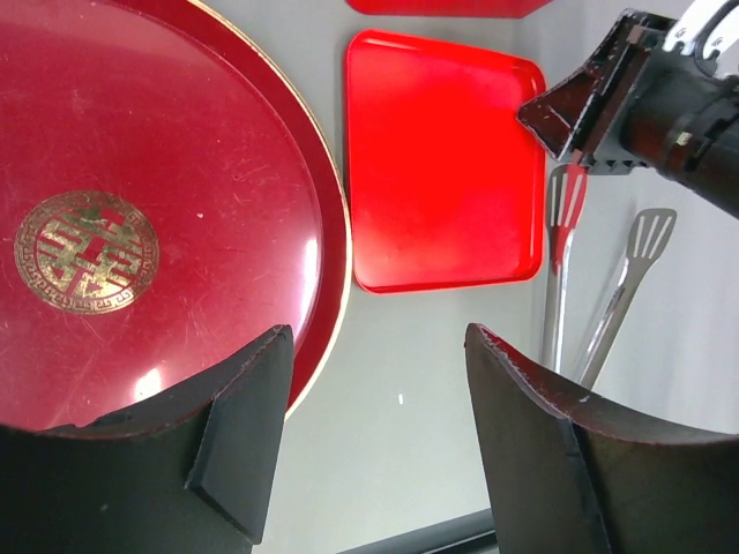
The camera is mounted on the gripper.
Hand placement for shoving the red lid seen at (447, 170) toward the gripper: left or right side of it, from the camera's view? right
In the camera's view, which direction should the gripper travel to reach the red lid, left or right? right
